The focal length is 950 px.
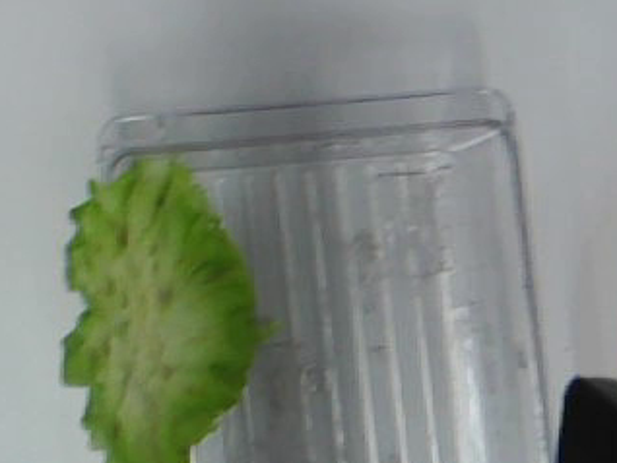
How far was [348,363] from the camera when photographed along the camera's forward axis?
351 mm

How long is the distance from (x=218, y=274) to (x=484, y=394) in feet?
0.351

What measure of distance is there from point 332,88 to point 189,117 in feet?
0.176

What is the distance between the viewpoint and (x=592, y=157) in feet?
1.195

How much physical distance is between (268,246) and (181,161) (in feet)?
0.145

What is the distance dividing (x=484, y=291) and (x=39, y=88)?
0.582ft

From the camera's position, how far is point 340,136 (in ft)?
1.150

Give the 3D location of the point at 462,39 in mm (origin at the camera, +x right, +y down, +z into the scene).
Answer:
(57, -71, 358)

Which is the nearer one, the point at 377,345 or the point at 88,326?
the point at 88,326

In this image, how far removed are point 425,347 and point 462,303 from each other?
0.069ft

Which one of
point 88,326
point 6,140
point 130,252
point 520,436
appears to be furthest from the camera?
point 520,436

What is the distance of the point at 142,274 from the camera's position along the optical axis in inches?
11.62

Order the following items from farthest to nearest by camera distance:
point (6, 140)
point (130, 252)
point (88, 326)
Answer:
point (6, 140)
point (130, 252)
point (88, 326)

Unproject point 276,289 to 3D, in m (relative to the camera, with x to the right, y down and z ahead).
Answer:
(-0.012, 0.021, 0.347)

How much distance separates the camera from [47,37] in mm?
336

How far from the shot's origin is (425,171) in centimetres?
35.5

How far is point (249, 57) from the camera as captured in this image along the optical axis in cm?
34.6

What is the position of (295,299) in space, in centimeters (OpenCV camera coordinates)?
(-0.5, 2.5, 34.8)

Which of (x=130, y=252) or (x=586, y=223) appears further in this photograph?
(x=586, y=223)

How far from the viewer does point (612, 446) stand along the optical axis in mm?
109

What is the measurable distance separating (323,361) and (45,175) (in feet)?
0.395

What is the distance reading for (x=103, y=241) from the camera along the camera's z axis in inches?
10.67

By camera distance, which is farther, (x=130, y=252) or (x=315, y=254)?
(x=315, y=254)
